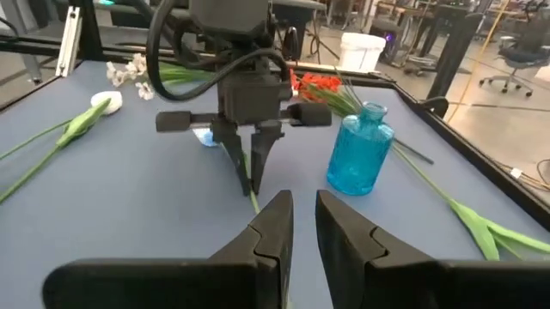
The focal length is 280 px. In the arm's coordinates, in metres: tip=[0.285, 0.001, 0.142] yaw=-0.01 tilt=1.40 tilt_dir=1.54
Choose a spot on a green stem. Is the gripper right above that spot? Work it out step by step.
Green stem: pixel (46, 131)
Spot straight below the gripper: below the image
Error right in the image ~ -0.301 m
Error up in the image ~ 0.242 m
Image right, in the arm's axes = (cos(yaw), sin(yaw)) = (cos(-0.01), sin(-0.01)) = (1.000, -0.010)
Image up, in the arm's axes = (-sin(yaw), cos(yaw)) = (0.010, 1.000)
Move = error right * image right + error up * image up = -0.301 * (1.000, -0.010) + 0.242 * (0.010, 1.000) = (-0.299, 0.245) m
Target = tip + move = (0.285, 0.001) + (-0.299, 0.245) = (-0.014, 0.246) m
Distance to move = sqrt((-0.299)**2 + 0.245**2) = 0.387 m
Lined up (within 0.02 m)? 0.387 >= 0.02, so no
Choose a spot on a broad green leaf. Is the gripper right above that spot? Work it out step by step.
Broad green leaf: pixel (474, 222)
Spot straight below the gripper: below the image
Error right in the image ~ 0.236 m
Error up in the image ~ 0.151 m
Image right, in the arm's axes = (cos(yaw), sin(yaw)) = (cos(-0.01), sin(-0.01)) = (1.000, -0.010)
Image up, in the arm's axes = (-sin(yaw), cos(yaw)) = (0.010, 1.000)
Move = error right * image right + error up * image up = 0.236 * (1.000, -0.010) + 0.151 * (0.010, 1.000) = (0.238, 0.149) m
Target = tip + move = (0.285, 0.001) + (0.238, 0.149) = (0.523, 0.150) m
Distance to move = sqrt(0.238**2 + 0.149**2) = 0.281 m
Lined up (within 0.02 m)? 0.281 >= 0.02, so no
